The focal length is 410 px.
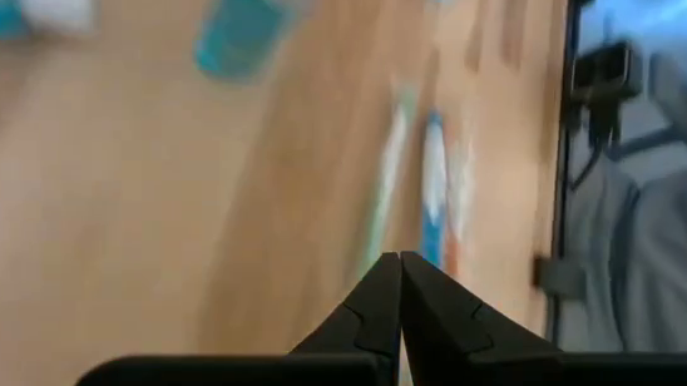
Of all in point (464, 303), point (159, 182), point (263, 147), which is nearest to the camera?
point (464, 303)

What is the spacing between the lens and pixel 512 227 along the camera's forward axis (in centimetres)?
28.0

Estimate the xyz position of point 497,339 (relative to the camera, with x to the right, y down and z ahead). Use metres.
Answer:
(0.023, 0.022, 0.060)

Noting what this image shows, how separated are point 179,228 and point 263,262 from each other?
0.040 m

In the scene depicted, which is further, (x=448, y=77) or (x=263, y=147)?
(x=448, y=77)

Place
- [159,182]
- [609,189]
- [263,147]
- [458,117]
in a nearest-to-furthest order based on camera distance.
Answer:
[159,182] < [263,147] < [458,117] < [609,189]

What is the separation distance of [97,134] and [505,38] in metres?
0.289

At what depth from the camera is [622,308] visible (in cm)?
31.2

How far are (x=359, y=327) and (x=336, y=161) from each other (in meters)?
0.160

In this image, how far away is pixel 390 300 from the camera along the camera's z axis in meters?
0.076

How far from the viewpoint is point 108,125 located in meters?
0.170

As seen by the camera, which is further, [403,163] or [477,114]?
[477,114]

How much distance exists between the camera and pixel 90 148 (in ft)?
0.546

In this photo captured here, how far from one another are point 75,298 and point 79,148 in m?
0.058

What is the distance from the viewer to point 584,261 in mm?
310

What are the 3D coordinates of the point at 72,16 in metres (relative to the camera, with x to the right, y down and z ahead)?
(-0.103, -0.067, 0.158)

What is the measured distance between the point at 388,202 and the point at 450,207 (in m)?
0.047

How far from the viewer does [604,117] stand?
31.0 centimetres

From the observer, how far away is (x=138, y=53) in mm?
181

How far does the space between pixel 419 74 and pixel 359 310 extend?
0.218 meters

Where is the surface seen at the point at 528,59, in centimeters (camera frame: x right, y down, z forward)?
(15.2, -11.0, 32.3)

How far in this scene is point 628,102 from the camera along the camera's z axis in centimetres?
30.1

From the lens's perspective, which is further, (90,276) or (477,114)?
(477,114)
